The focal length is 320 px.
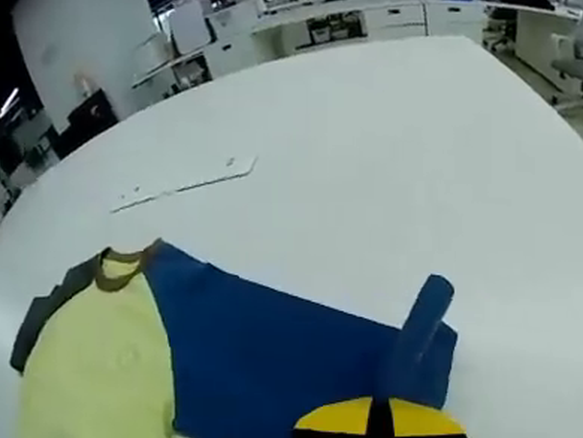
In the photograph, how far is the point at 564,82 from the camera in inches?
65.36

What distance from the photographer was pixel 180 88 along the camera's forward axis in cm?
257.5

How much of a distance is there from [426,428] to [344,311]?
0.517 ft

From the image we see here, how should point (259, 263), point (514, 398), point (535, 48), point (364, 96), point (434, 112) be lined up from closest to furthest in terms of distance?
1. point (514, 398)
2. point (259, 263)
3. point (434, 112)
4. point (364, 96)
5. point (535, 48)

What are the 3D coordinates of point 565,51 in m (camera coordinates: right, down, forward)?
(1.763, -1.285, 1.344)

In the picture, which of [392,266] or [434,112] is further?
[434,112]

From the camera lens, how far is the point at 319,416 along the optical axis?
0.087m

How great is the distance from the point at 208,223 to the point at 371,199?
0.192 metres

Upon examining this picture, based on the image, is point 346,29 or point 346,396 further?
point 346,29

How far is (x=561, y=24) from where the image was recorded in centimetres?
142.5

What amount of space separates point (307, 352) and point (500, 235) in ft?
0.618

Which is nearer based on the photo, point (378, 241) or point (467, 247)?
point (467, 247)

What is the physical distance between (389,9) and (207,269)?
6.673 ft

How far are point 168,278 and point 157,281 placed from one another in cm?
1.5

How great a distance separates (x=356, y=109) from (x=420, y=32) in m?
1.750

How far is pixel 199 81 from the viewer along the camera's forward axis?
2526 mm

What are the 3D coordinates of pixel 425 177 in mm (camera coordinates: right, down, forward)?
(139, -46, 309)

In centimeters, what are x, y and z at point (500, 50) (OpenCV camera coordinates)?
(223.7, -209.6, 271.1)

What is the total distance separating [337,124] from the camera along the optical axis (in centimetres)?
44.9

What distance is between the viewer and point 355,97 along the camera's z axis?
508 mm

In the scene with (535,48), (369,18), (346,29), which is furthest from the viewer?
(346,29)

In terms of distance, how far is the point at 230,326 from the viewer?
247 mm

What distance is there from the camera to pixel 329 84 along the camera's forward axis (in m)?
0.590
